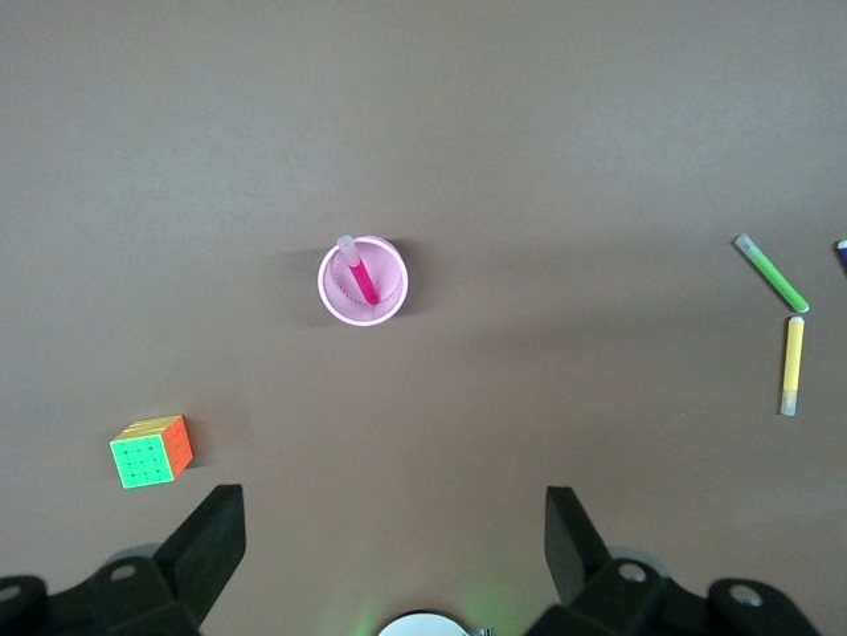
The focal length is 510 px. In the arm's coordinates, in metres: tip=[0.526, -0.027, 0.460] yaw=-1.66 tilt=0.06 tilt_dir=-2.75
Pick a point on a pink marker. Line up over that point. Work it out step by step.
Pink marker: at (346, 244)
Spot straight below the gripper: (408, 320)
Error right in the image ~ -0.057 m
Error up in the image ~ 0.091 m
Image right, in the arm's axes = (cos(yaw), sin(yaw)) = (cos(-1.66), sin(-1.66)) = (-0.089, -0.996)
Image up, in the arm's axes = (-sin(yaw), cos(yaw)) = (0.996, -0.089)
Move = error right * image right + error up * image up = -0.057 * (-0.089, -0.996) + 0.091 * (0.996, -0.089) = (0.096, 0.049) m
Goal = tip + move = (0.526, -0.027) + (0.096, 0.049) = (0.622, 0.022) m
Length of the move = sqrt(0.096**2 + 0.049**2) = 0.108 m
Lined up already (within 0.02 m)? 0.108 >= 0.02, so no
